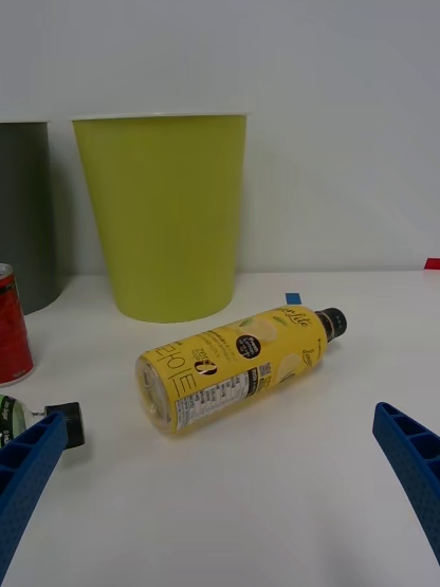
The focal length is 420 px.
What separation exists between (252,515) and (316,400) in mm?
130

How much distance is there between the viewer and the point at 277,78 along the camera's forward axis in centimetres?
54.0

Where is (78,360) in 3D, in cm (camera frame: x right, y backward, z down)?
(-14.5, -42.5, 6.9)

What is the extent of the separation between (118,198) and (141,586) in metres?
0.344

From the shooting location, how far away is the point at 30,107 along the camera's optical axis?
0.551m

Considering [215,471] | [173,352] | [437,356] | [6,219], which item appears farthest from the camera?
[6,219]

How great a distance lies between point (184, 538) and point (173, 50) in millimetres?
536

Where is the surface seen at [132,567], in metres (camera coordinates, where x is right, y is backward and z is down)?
(-0.048, -0.224, 0.151)

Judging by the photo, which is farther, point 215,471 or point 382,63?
point 382,63

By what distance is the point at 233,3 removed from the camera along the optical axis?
1.654 feet

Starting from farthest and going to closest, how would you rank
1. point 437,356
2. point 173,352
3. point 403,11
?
point 403,11
point 437,356
point 173,352

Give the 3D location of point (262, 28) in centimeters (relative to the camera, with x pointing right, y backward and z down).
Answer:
(5.3, -51.5, -33.0)

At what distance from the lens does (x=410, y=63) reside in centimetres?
53.2

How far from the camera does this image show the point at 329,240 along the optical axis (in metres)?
0.635

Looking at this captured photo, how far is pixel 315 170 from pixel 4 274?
0.427 m

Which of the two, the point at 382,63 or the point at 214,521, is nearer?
the point at 214,521

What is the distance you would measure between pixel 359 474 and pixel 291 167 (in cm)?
43.2

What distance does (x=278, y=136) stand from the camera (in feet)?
1.870

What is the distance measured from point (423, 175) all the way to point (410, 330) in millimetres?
257

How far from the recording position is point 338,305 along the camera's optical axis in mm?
535

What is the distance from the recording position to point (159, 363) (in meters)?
0.298

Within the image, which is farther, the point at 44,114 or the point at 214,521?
the point at 44,114

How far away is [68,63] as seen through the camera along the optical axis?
53.0cm
